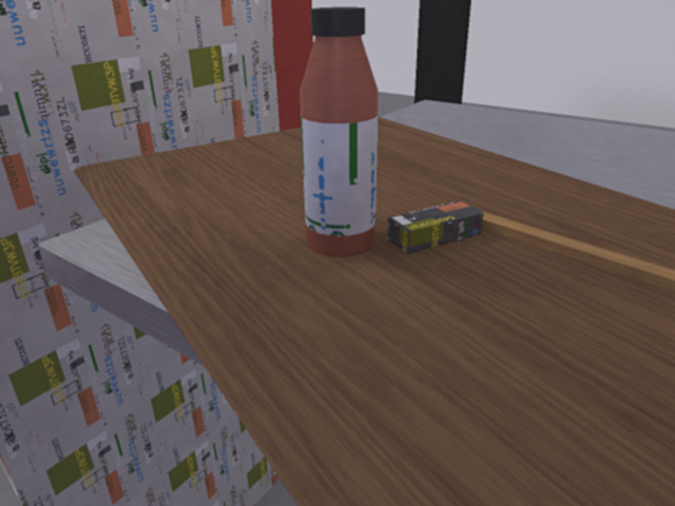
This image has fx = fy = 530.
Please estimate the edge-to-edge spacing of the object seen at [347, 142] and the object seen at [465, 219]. Approx. 0.8 centimetres.
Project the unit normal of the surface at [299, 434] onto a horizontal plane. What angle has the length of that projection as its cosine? Approx. 90 deg.
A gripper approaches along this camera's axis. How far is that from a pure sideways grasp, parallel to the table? Approx. 28 deg.
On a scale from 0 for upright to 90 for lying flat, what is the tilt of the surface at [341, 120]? Approx. 1 deg.
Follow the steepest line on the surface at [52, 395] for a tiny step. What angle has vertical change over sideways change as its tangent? Approx. 90 deg.
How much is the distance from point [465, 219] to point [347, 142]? Approx. 10.0 centimetres.
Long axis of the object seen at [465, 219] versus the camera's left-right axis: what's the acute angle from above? Approx. 27 deg.
